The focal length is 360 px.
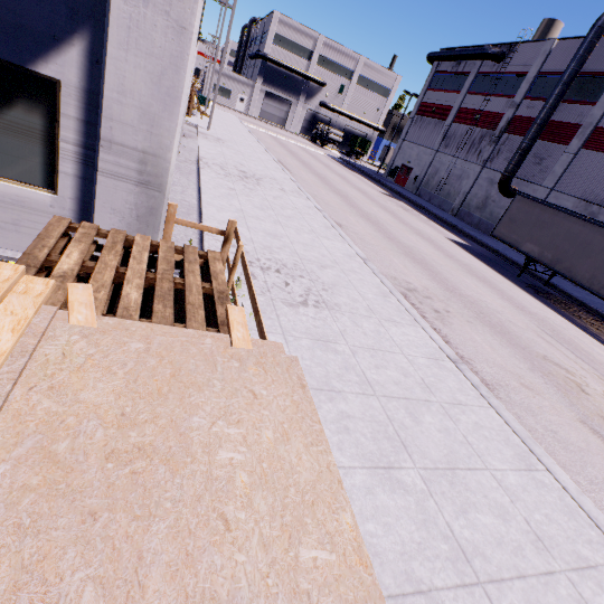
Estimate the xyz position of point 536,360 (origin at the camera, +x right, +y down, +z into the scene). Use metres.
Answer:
(6.53, 1.67, 10.04)

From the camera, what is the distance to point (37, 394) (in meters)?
1.57

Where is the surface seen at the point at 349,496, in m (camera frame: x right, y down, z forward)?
(0.50, 2.05, 3.67)

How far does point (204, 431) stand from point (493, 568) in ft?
12.1

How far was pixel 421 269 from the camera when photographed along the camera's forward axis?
14344 mm

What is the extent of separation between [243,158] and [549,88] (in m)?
26.7

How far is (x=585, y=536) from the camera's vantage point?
4.41m

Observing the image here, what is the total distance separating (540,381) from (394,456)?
256 inches

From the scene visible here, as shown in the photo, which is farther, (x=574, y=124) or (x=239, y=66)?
(x=239, y=66)

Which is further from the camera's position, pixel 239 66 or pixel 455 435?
pixel 239 66

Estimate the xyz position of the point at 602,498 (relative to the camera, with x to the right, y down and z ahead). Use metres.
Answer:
(4.81, 3.16, 5.66)

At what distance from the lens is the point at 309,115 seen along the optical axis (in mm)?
67984

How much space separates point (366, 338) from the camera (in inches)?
273

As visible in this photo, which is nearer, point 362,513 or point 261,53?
point 362,513

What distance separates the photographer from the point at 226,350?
2326mm

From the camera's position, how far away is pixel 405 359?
6746mm

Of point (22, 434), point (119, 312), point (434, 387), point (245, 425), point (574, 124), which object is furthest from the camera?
point (574, 124)

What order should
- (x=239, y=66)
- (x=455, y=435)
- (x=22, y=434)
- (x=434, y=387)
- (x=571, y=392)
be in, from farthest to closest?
1. (x=239, y=66)
2. (x=571, y=392)
3. (x=434, y=387)
4. (x=455, y=435)
5. (x=22, y=434)

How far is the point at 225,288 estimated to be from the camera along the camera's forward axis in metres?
4.14

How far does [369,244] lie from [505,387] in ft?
27.2

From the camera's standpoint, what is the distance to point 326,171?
106ft

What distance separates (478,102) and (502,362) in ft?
122

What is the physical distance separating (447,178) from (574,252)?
23219 millimetres
